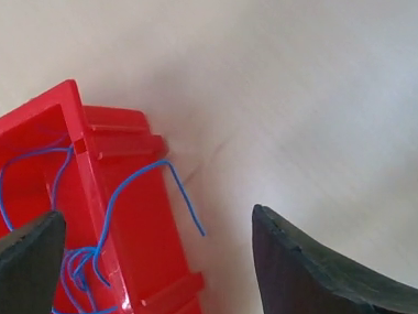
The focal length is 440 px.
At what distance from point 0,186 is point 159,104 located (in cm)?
11.1

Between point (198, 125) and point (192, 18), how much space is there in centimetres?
6.6

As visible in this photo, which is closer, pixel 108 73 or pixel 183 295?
pixel 183 295

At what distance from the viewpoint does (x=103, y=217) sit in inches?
8.08

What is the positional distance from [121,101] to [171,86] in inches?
1.54

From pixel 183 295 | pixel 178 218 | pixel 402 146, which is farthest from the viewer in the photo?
pixel 178 218

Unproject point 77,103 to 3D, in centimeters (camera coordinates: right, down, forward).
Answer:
(-6.5, -2.7, 21.1)

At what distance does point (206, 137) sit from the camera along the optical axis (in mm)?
266

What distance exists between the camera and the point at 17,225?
0.279 meters

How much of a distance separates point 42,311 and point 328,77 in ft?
0.596

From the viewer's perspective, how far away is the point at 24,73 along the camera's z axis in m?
0.332

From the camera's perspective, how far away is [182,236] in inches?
10.74

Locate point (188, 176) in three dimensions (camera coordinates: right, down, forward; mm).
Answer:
(-13, 12, 272)

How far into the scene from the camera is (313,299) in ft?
0.282

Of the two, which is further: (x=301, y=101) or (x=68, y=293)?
(x=68, y=293)

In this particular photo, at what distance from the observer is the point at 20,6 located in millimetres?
332

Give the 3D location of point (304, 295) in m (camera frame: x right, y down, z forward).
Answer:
(0.020, 0.029, 0.092)

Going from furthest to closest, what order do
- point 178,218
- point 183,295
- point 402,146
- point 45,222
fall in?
point 178,218 → point 183,295 → point 402,146 → point 45,222

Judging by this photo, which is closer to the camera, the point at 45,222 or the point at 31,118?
the point at 45,222

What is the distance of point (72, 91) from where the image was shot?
0.211m

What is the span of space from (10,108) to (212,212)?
19.3cm

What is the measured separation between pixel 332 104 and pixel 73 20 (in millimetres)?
193

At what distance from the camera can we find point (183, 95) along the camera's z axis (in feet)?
0.893
